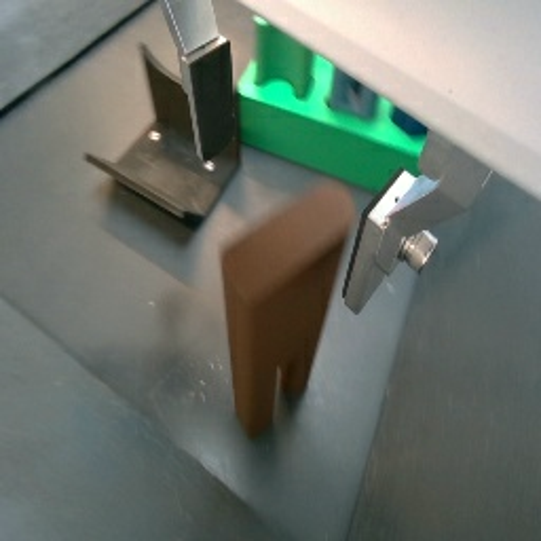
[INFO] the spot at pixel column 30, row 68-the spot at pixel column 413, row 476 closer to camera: the spot at pixel column 413, row 476
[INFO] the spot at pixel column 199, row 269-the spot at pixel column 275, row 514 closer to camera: the spot at pixel column 275, row 514
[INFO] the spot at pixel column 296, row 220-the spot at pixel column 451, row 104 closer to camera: the spot at pixel column 451, row 104
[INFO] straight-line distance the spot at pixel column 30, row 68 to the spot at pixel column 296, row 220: 464 mm
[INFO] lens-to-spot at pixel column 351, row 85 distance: 332 mm
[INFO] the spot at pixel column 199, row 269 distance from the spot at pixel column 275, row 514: 170 mm
